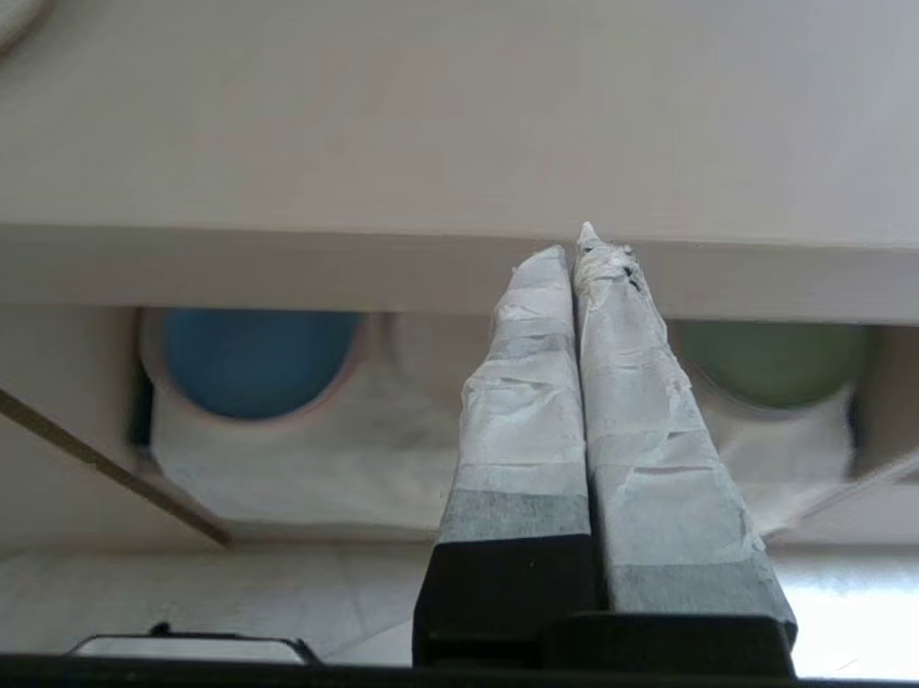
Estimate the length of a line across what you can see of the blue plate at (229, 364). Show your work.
True size ≈ 17.6 cm
Edges: (166, 363), (342, 367)
Size in pixels = √((342 - 166)² + (367 - 363)²) = 176 px
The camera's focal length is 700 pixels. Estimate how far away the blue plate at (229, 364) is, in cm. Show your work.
Distance from the camera = focal length · true size / size in pixels = 700 · 17.6 / 176 = 70.0 cm
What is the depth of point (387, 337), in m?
0.757
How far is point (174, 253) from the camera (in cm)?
32.6
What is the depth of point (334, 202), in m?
0.318
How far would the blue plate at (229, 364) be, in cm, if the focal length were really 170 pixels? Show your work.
Distance from the camera = focal length · true size / size in pixels = 170 · 17.6 / 176 = 17.0 cm
